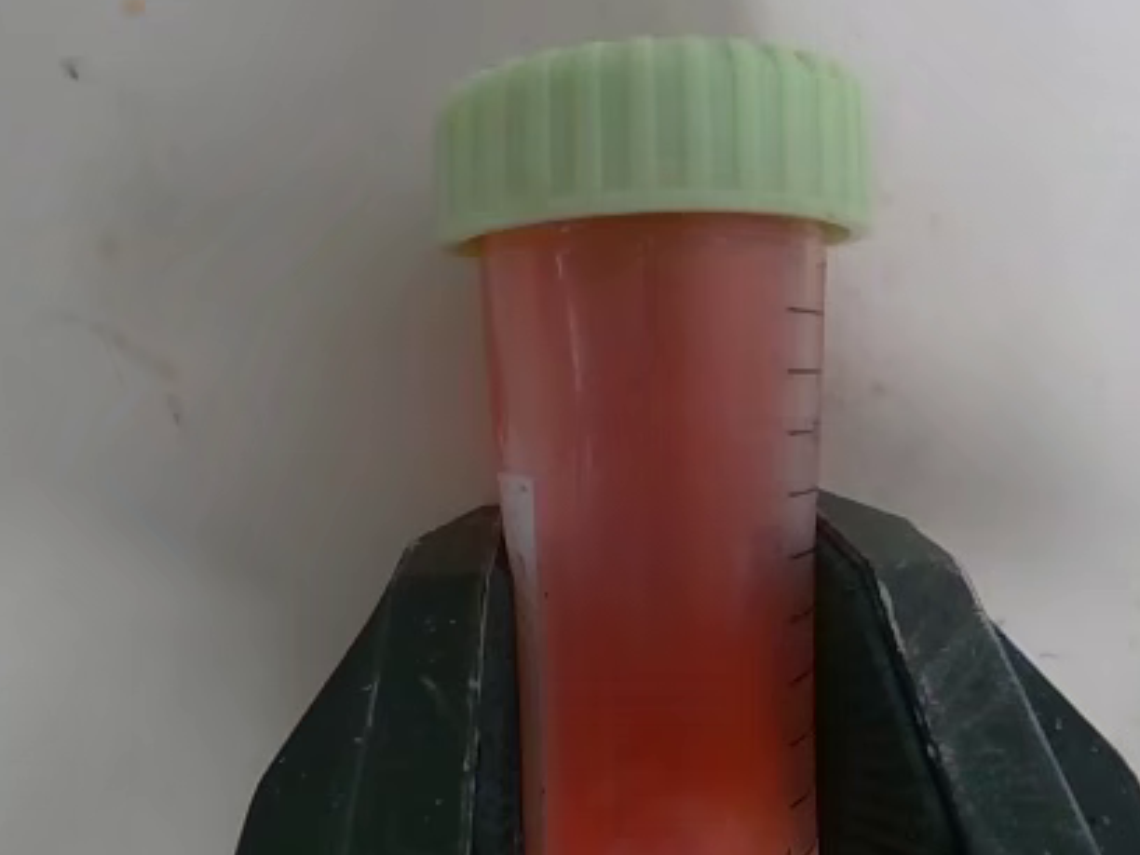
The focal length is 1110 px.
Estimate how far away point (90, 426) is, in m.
0.099
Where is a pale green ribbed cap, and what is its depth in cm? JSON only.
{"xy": [632, 127], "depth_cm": 7.3}
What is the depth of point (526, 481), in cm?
8.2
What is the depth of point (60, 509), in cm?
9.9
